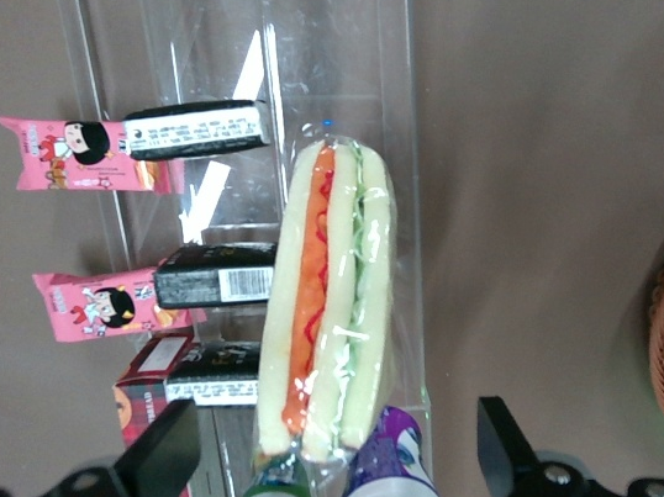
The red tartan biscuit box at pixel (140, 395) lies roughly 241 millimetres from the fingertips.
The left-right offset of the sandwich at pixel (326, 368) with respect to the end effector is 9 millimetres left.
